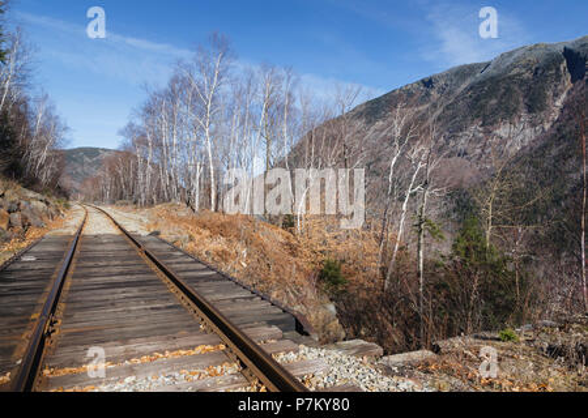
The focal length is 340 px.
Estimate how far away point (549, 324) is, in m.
5.859
